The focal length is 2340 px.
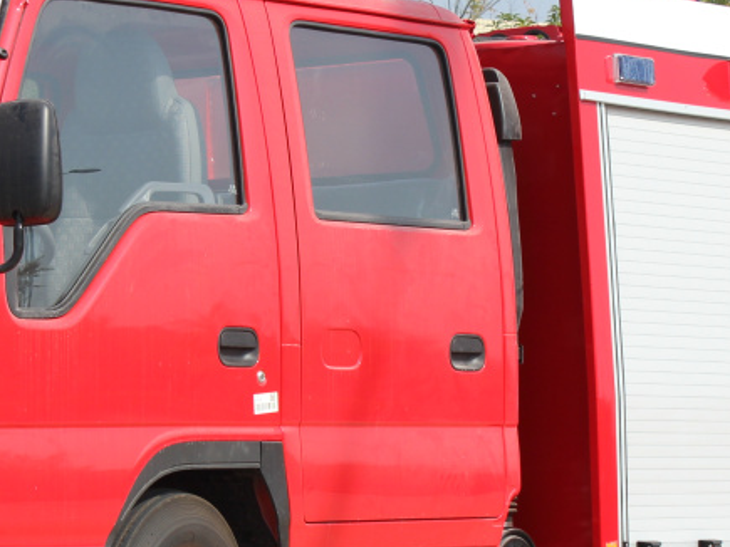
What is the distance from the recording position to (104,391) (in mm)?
7326

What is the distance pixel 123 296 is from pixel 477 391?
6.09 ft

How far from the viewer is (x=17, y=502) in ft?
23.1

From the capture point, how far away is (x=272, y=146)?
801 centimetres

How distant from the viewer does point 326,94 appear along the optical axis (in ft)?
27.6

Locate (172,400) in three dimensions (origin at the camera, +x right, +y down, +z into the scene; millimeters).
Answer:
(-625, 410, 7542)

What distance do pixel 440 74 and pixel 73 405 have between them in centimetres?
239

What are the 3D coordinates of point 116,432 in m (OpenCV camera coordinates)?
(-0.78, 0.50, 7.35)

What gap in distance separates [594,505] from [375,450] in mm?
1193

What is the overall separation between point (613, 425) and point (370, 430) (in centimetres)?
129

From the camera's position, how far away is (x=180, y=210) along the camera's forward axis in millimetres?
7627

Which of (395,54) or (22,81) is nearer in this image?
(22,81)

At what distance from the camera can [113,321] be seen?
734 centimetres

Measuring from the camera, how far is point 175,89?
779 cm

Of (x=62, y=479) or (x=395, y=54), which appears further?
(x=395, y=54)

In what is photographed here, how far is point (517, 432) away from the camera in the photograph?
9055mm

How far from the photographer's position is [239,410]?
7.77 meters

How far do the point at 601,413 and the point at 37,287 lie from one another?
9.07 ft

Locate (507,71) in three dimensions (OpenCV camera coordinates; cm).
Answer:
(58, -82, 951)

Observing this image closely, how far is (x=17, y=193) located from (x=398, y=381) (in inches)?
82.3
